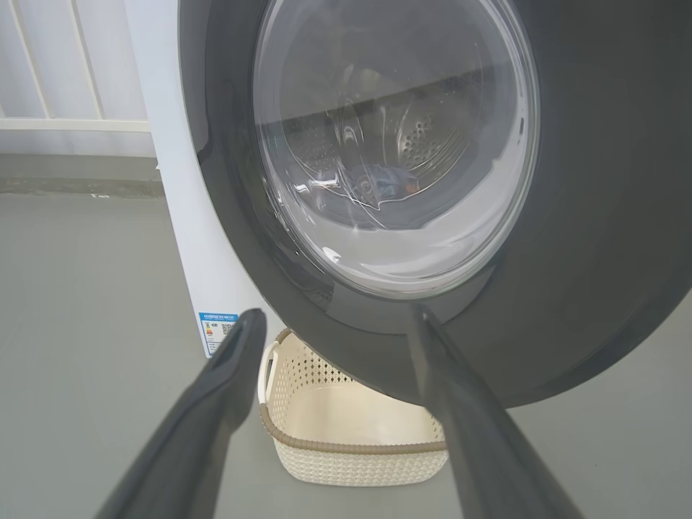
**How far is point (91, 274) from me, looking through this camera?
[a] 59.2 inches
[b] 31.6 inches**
b

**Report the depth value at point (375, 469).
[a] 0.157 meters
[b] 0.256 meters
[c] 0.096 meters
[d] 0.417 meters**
d

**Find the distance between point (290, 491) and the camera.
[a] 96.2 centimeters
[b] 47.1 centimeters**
b

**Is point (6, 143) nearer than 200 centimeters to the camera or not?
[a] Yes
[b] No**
a

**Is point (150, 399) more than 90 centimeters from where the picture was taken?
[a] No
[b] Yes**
a

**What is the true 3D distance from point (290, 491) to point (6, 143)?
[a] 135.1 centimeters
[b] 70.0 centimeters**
a

